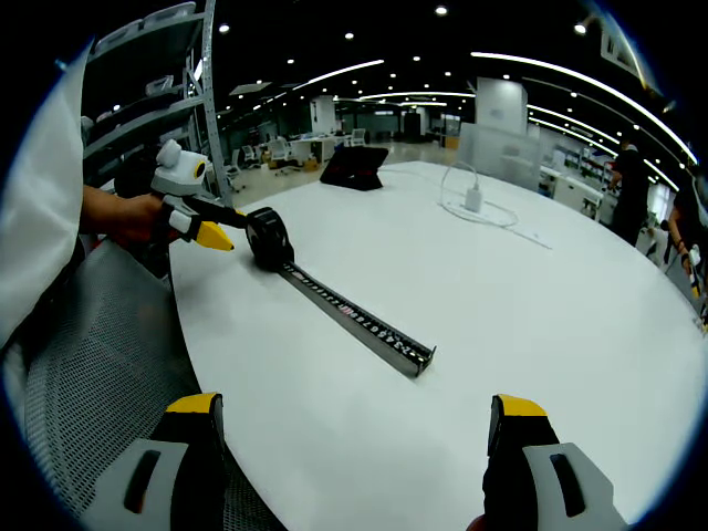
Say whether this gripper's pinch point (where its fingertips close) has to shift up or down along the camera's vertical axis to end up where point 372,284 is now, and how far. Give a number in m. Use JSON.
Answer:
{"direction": "up", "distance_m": 0.057}

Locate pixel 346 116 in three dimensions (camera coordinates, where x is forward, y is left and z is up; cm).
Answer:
(481.0, 26.7, 411.0)

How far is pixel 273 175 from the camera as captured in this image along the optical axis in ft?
11.670

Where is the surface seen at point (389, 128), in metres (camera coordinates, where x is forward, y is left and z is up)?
(5.042, -0.829, 3.893)

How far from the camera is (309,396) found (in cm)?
17.5

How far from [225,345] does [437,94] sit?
6.459 m

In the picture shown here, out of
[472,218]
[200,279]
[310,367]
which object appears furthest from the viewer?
[472,218]

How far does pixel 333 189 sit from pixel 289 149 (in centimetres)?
389.7

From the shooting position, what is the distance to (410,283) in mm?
284

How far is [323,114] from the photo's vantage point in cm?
467.9

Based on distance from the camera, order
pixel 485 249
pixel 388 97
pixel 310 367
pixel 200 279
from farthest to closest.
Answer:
1. pixel 388 97
2. pixel 485 249
3. pixel 200 279
4. pixel 310 367

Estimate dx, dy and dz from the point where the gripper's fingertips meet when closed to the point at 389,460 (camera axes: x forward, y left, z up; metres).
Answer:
(0.005, -0.019, -0.067)

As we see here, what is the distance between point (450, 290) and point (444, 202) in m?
0.315

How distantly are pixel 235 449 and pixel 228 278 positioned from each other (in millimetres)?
241

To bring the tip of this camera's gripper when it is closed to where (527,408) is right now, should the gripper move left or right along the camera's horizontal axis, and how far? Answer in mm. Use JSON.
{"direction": "right", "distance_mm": 63}

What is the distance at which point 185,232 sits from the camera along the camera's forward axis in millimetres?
220

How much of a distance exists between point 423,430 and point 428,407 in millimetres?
21

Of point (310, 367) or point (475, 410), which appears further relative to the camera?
point (310, 367)

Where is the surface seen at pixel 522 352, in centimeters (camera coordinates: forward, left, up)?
(19.3, -17.3, -7.5)

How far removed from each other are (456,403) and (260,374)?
173mm

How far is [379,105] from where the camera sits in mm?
4750

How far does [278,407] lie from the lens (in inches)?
6.49

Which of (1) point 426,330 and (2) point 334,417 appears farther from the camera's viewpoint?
(1) point 426,330

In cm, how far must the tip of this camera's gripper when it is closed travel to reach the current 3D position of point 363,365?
7.4

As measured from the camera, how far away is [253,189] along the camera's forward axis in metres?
2.953

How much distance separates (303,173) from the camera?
11.303 feet

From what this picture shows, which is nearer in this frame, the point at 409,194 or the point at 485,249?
the point at 485,249
